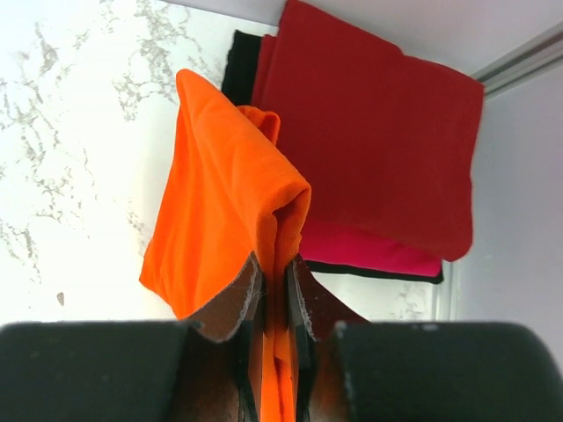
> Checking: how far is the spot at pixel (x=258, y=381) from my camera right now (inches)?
4.2 in
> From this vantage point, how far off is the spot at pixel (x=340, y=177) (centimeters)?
32.5 cm
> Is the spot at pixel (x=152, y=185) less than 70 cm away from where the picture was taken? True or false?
True
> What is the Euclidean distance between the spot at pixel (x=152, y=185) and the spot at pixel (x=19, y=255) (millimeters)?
137 mm
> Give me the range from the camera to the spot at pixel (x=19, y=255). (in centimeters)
32.1 cm
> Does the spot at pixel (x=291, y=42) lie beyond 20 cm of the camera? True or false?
True
